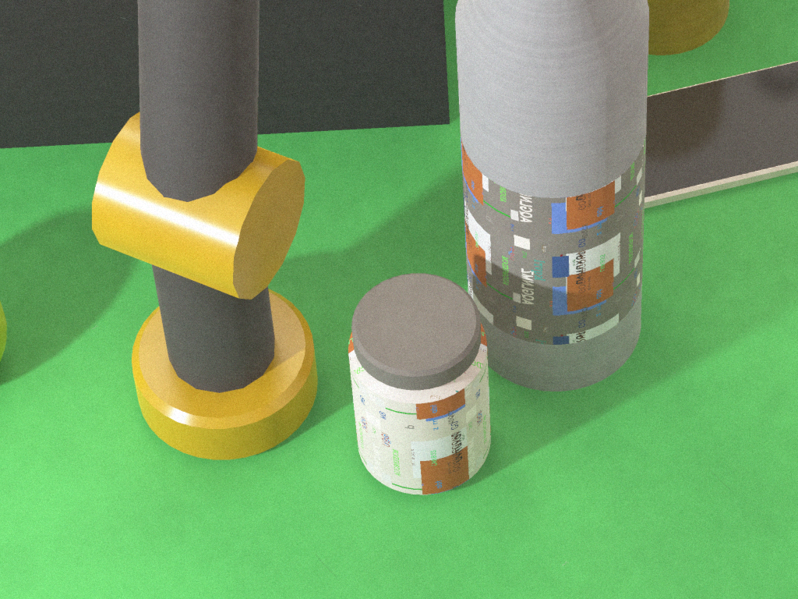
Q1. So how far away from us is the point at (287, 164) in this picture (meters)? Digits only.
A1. 1.41

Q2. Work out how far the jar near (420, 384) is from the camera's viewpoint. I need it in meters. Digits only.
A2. 1.43

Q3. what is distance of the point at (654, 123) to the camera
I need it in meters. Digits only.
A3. 1.63

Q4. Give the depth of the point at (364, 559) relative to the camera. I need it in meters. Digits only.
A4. 1.49

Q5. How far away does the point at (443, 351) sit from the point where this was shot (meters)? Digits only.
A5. 1.43

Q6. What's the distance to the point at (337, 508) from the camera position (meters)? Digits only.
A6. 1.51

